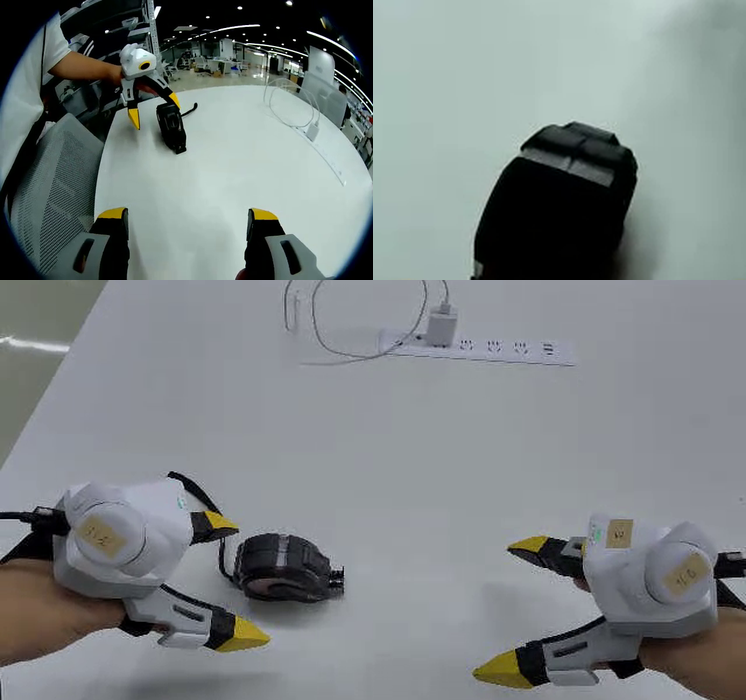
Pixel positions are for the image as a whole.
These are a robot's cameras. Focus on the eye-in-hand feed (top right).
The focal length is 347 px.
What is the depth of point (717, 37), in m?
0.329
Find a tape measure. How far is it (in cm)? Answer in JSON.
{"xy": [555, 248], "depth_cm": 10.0}
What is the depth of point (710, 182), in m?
0.213
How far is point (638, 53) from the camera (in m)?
0.301
